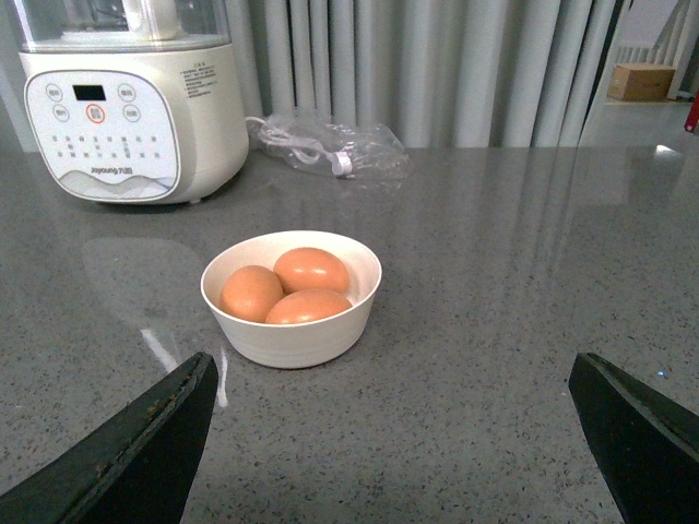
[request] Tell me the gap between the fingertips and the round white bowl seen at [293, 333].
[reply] ~15.3 cm
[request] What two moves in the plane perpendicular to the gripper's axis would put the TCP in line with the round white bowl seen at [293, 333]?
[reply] 4.1 cm left / 8.7 cm down
